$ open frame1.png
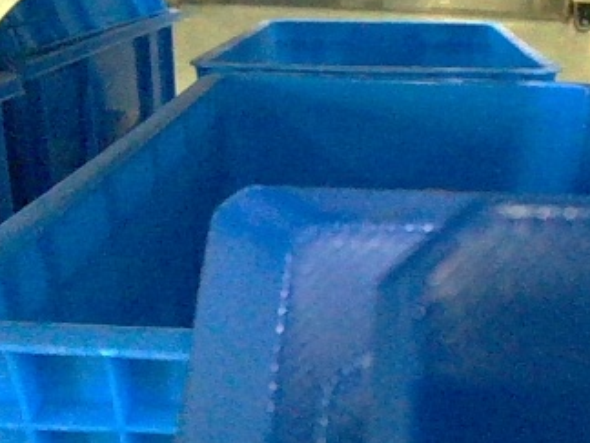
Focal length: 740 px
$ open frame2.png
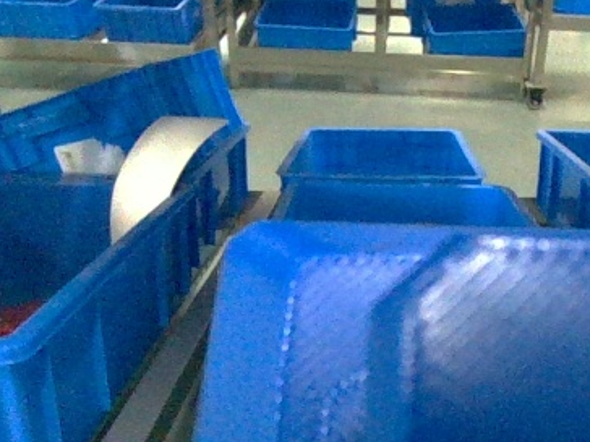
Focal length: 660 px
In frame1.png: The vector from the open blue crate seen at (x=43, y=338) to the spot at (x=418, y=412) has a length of 14.0 centimetres.
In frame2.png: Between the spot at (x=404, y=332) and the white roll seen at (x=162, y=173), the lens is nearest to the spot at (x=404, y=332).
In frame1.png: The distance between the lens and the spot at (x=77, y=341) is 19.8 centimetres.
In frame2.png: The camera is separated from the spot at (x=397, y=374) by 7.6 centimetres.
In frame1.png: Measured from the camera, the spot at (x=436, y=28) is 97.9 centimetres away.
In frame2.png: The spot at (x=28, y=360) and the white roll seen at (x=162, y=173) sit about 40.7 centimetres from each other.
